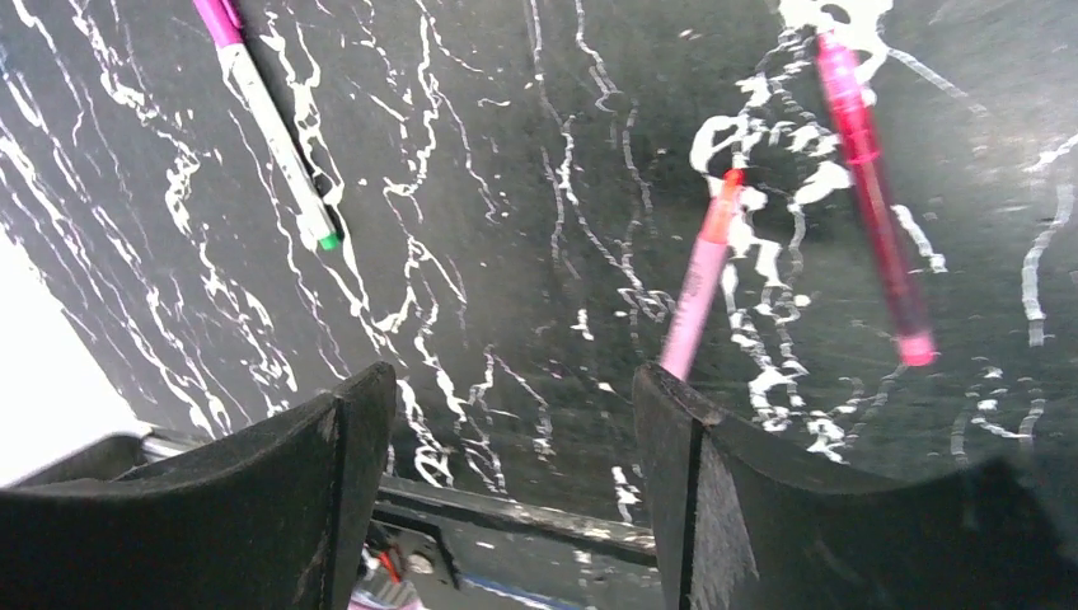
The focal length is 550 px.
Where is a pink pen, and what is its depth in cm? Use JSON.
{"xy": [851, 115], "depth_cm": 16.2}
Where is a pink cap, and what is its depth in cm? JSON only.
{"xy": [226, 37], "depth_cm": 24.2}
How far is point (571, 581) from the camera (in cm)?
36.2
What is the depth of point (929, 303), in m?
0.186
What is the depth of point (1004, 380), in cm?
18.8
